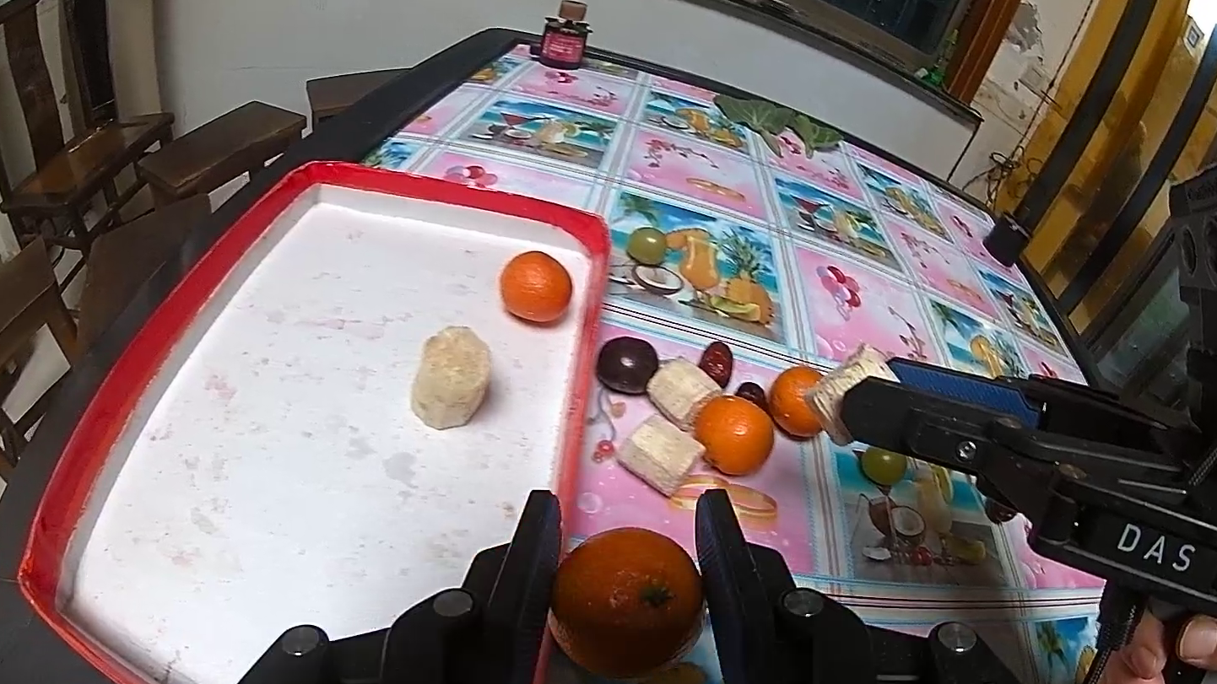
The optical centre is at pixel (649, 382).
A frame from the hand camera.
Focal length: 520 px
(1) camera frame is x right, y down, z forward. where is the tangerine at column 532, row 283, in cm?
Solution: (-4.5, -4.1, 24.4)
